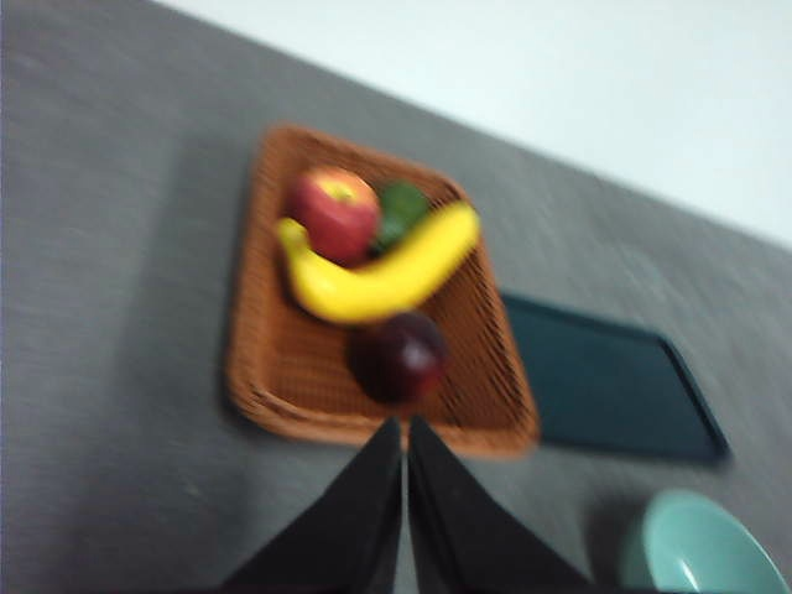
Operator: If I slice the image with a vertical cut through the gripper, which piece, left or right, would contain the red apple?
Robot: left
Operator: If this photo were rotated 180 degrees, which would then sit nearer the top edge, the plum or the red apple?
Robot: the plum
